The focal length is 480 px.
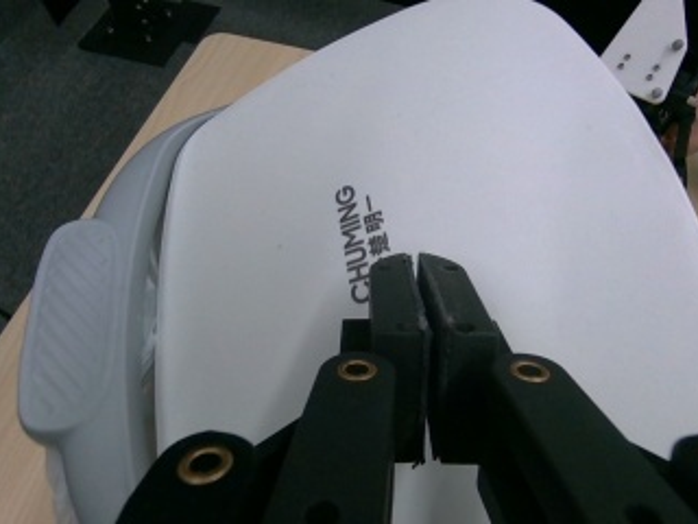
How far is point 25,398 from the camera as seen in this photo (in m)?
0.131

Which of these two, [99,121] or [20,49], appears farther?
[20,49]

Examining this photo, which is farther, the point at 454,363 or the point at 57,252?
the point at 57,252

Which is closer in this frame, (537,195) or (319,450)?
(319,450)

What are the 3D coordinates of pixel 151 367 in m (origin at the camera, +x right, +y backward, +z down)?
(-0.058, -0.143, 0.031)

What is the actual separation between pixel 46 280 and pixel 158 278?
1.26 inches

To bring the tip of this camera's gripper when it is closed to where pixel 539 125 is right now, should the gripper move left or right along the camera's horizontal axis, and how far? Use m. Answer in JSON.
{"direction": "right", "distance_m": 0.034}

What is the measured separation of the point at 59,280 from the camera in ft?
0.488

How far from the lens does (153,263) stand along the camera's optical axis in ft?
0.520

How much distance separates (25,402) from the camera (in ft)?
0.428

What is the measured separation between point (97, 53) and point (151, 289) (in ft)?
5.749

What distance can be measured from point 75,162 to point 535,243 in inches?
59.63

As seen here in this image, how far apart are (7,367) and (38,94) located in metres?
1.413

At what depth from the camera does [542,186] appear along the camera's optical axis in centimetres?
10.9

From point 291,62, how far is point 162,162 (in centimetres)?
45.1

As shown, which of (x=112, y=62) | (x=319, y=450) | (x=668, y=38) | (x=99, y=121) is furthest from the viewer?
(x=112, y=62)

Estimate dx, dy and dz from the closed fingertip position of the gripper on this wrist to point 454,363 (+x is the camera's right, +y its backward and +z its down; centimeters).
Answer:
(0.2, 3.6, 0.9)

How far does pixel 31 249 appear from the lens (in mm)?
1218

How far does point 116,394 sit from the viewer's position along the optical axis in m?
0.133

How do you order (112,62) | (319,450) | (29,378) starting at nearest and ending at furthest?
(319,450), (29,378), (112,62)

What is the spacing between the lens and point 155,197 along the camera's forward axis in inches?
6.61

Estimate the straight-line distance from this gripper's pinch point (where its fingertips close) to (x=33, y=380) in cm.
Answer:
10.7

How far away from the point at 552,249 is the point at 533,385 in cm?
4.4

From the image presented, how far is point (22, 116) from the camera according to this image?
143.9cm

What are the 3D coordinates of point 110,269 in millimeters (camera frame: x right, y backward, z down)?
(-74, -151, 2)

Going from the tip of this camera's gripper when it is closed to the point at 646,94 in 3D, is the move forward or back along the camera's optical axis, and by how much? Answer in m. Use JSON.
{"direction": "forward", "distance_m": 0.222}

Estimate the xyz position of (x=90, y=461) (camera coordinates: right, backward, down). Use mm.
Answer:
(-68, -127, 52)
